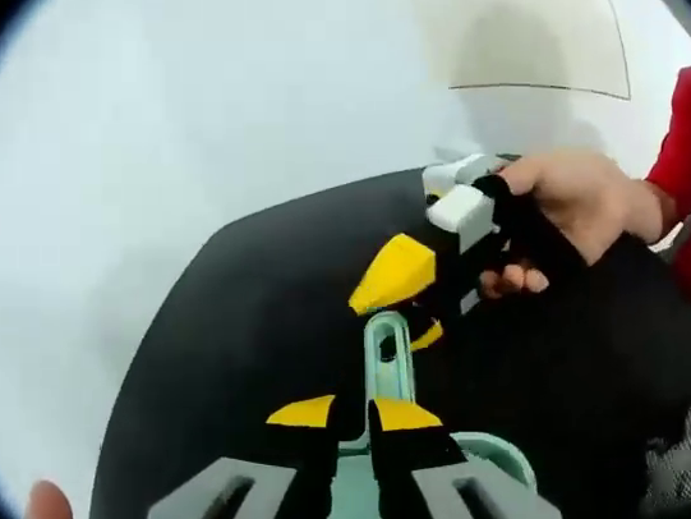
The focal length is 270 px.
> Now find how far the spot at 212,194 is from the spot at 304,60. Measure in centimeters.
Roughly 36.3 centimeters.
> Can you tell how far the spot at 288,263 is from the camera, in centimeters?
Roughly 35.3 centimeters.
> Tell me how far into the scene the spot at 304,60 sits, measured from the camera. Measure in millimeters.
Roughly 400 millimeters.
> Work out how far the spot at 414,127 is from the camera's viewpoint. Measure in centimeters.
Roughly 46.6 centimeters.
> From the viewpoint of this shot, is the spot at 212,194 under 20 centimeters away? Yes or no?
No.
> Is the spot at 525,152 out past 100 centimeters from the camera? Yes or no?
No.
